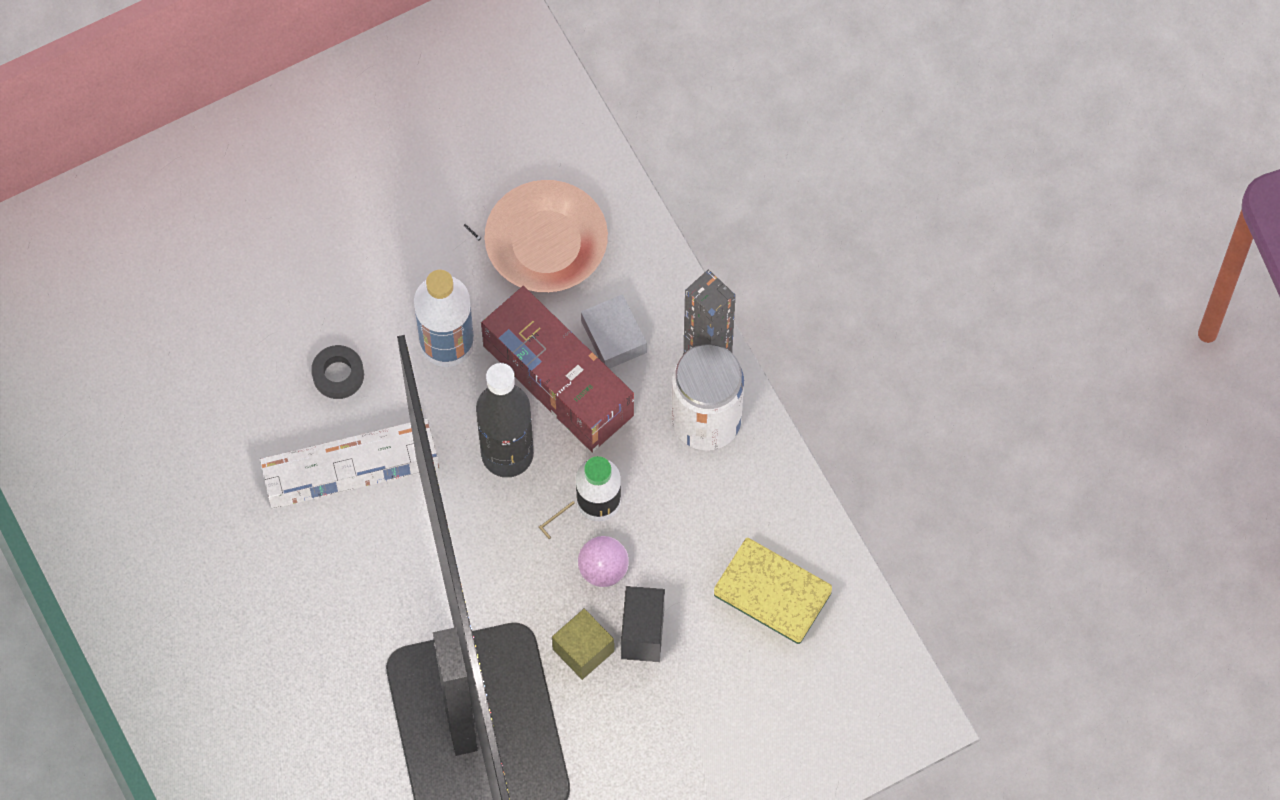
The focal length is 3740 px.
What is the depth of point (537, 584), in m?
4.187
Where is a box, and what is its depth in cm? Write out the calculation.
Location: (708, 313)
Endpoints: (684, 311), (734, 313)
Apparent span = √((734 − 684)² + (313 − 311)²) = 50 px
Physical span ≈ 5.6 cm
Depth = focal length × physical span ÷ apparent span = 3740 × 5.6 ÷ 50 = 418.9 cm
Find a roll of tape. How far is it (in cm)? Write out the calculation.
Location: (335, 357)
Endpoints: (337, 345), (337, 398)
Apparent span = 398 − 345 = 53 px
Physical span ≈ 6.3 cm
Depth = focal length × physical span ÷ apparent span = 3740 × 6.3 ÷ 53 = 444.6 cm
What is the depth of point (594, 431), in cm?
419.1
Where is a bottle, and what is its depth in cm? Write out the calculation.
Location: (444, 319)
Endpoints: (417, 321), (471, 314)
Apparent span = √((471 − 417)² + (321 − 314)²) = 54 px
Physical span ≈ 6.0 cm
Depth = focal length × physical span ÷ apparent span = 3740 × 6.0 ÷ 54 = 415.6 cm
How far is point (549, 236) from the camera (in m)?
4.342
